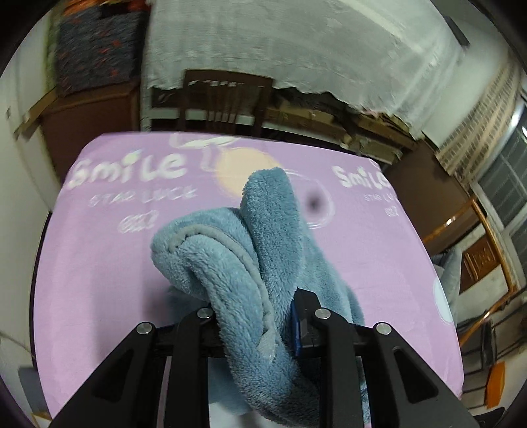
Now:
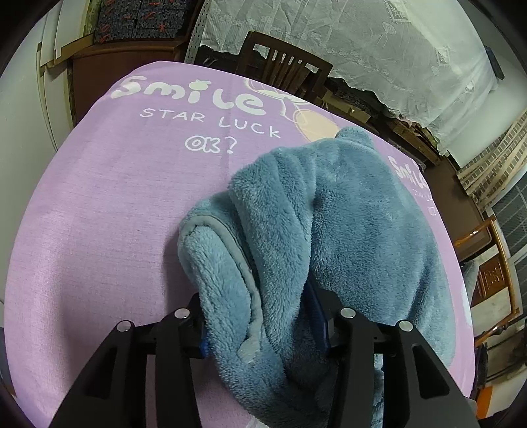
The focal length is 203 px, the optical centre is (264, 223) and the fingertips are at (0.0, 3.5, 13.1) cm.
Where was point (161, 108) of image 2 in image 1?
[103, 194]
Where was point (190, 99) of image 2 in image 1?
[122, 178]
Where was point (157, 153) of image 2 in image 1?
[103, 240]
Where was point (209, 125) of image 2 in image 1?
[136, 203]
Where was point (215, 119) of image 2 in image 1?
[141, 195]
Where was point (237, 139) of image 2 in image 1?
[158, 211]
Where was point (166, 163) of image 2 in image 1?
[108, 248]
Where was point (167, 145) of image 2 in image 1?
[107, 231]
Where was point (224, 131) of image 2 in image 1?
[146, 206]
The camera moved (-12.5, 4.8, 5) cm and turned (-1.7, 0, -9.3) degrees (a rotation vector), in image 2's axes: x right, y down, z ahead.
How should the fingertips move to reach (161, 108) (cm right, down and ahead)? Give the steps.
Same point in image 1: (103, 194)
Lens distortion: too large to triangulate
Depth ≈ 20.3 cm
Right of the camera ≈ -13.0 cm
Down from the camera ≈ -14.5 cm
From the fingertips = (right, down, depth) − fingertips = (-13.0, -14.5, 20.3) − (0.0, 3.5, 13.1) = (-13.0, -18.0, 7.2) cm
If I closed now, would that point be between the fingertips? no
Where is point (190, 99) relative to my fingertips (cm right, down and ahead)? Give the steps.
Same point in image 1: (122, 178)
Lens distortion: too large to triangulate
Depth ≈ 23.1 cm
Right of the camera ≈ -10.3 cm
Down from the camera ≈ -17.3 cm
From the fingertips = (right, down, depth) − fingertips = (-10.3, -17.3, 23.1) − (0.0, 3.5, 13.1) = (-10.3, -20.8, 10.0) cm
If I closed now, would that point be between the fingertips? no
